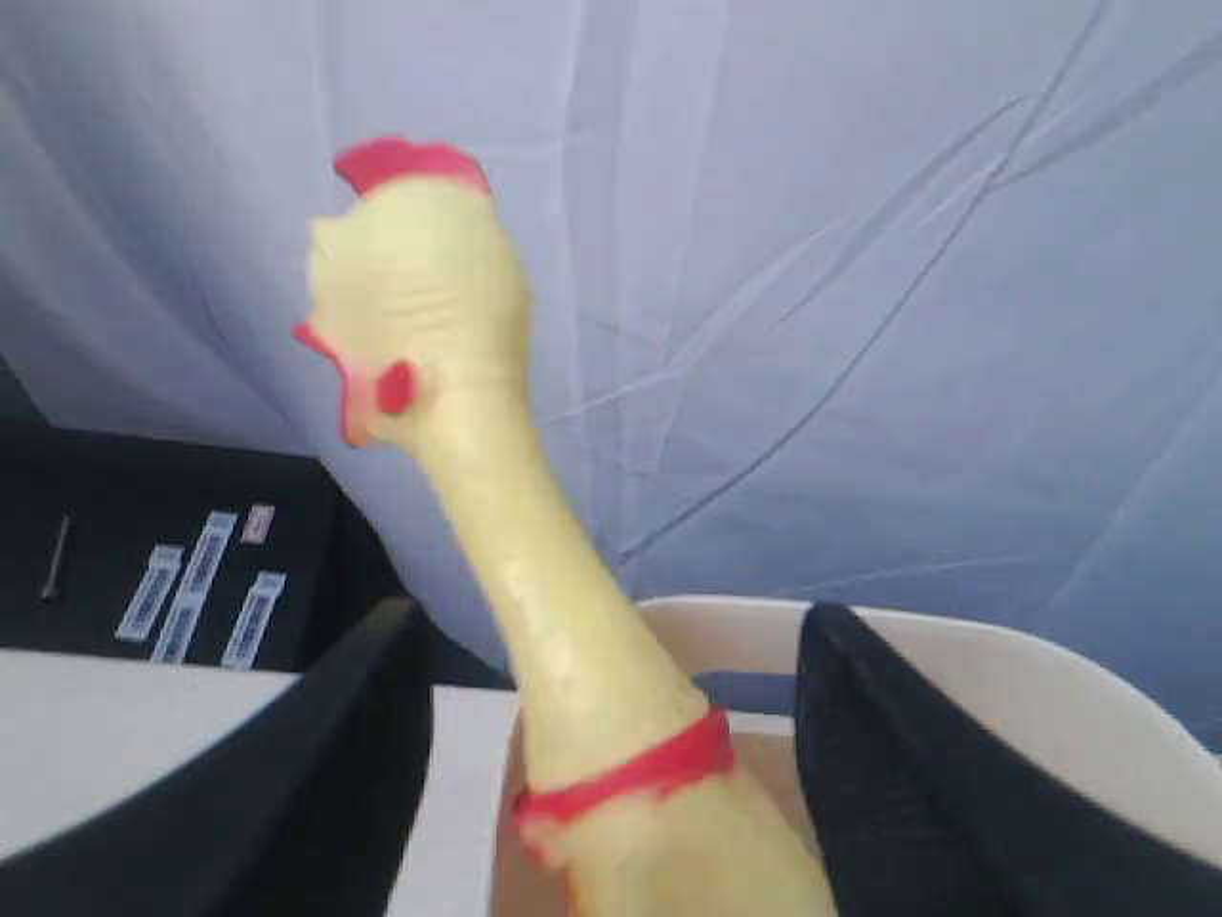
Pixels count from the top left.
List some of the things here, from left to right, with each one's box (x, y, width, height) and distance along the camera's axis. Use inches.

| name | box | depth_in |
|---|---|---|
| black case | [0, 424, 403, 247] | 24.7 |
| beige bin | [493, 596, 729, 321] | 9.9 |

